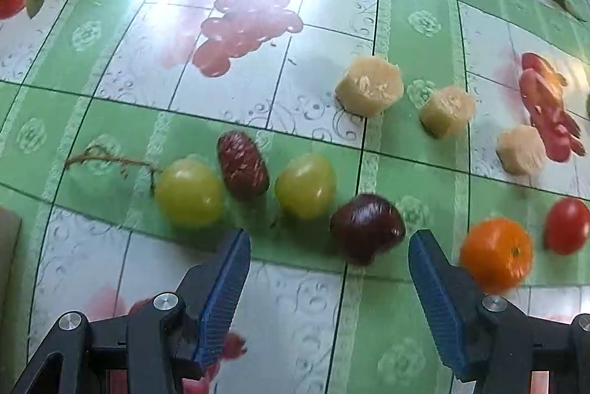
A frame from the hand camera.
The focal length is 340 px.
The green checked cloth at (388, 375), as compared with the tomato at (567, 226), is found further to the left in the image.
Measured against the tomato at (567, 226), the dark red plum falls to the left in the image.
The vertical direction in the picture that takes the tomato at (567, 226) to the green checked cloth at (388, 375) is down.
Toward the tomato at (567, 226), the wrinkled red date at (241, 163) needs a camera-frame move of 0.165m right, 0.036m down and 0.018m forward.
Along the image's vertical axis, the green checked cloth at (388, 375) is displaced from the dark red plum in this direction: down.
